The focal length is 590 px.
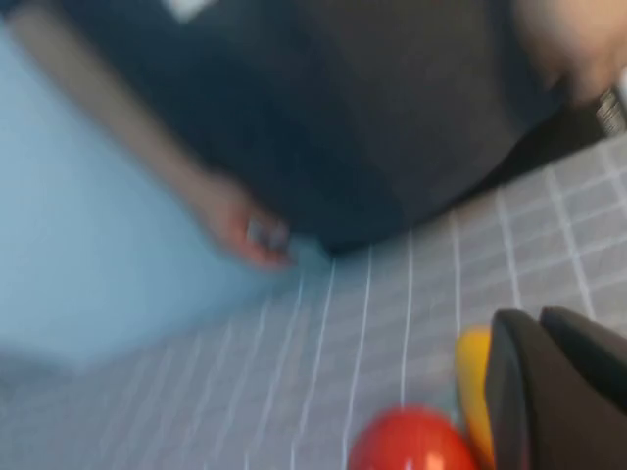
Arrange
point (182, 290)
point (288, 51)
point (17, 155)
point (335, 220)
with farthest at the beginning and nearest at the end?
1. point (182, 290)
2. point (17, 155)
3. point (335, 220)
4. point (288, 51)

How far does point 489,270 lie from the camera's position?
0.498m

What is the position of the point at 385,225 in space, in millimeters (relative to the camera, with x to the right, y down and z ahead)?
(80, -16, 587)

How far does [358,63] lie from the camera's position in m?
0.466

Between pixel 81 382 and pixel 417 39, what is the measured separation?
26.51 inches

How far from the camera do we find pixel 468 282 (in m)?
0.502

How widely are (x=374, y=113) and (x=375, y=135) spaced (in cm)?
2.2

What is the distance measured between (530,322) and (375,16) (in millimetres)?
380

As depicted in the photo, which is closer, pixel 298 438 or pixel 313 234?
pixel 298 438

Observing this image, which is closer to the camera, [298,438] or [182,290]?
[298,438]

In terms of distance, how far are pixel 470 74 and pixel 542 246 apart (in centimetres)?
15.2

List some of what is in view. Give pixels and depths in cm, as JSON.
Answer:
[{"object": "apple", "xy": [411, 444], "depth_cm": 34.7}, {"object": "fruit", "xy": [472, 393], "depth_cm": 35.8}]

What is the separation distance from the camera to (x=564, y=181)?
0.532 metres

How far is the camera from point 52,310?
887 mm

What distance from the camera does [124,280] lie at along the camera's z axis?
2.793 feet

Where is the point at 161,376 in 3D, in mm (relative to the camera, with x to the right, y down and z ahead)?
(-180, 169, 742)

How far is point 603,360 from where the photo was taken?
3.66 inches

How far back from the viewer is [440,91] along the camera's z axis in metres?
0.489
